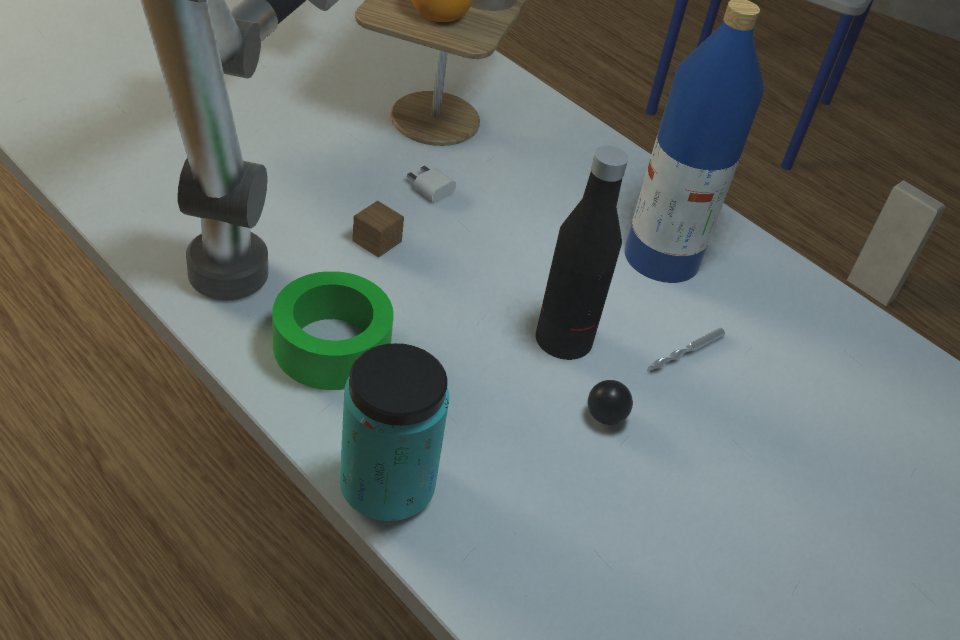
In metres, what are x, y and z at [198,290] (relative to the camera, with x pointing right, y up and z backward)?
(-0.283, 0.030, -1.055)

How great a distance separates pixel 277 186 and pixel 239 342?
24.9cm

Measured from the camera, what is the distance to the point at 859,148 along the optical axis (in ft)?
9.136

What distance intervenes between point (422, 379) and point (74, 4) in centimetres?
91.2

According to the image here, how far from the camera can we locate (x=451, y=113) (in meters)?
1.332

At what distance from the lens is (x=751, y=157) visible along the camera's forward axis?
2.690m

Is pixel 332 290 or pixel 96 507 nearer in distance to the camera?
pixel 332 290

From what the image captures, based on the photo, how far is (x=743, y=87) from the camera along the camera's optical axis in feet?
3.279

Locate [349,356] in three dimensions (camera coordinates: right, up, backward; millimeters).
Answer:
(-120, -34, -964)

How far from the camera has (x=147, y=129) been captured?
4.078 feet

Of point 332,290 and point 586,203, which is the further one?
point 332,290

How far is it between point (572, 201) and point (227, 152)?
0.461 metres

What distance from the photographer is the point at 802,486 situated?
98.0 centimetres

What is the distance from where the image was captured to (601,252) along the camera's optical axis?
0.962 m

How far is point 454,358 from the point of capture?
1.041 metres

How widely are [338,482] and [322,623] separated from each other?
787 mm

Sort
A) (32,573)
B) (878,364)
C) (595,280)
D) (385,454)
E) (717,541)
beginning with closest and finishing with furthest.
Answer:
(385,454) → (717,541) → (595,280) → (878,364) → (32,573)
